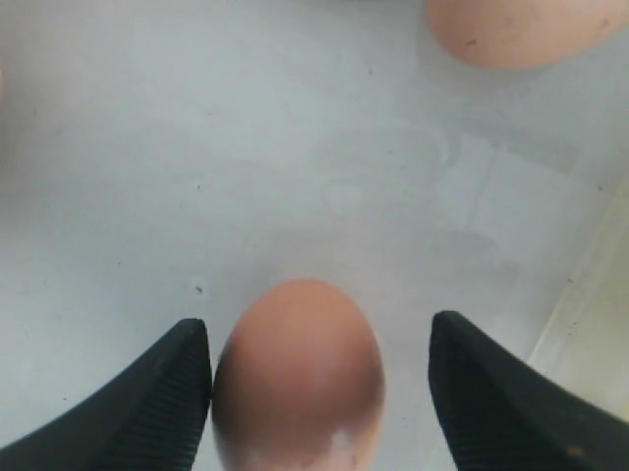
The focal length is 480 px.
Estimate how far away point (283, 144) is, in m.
0.150
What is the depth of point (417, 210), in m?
0.148
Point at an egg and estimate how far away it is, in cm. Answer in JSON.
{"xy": [298, 399], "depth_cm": 10.0}
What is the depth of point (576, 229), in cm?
14.3
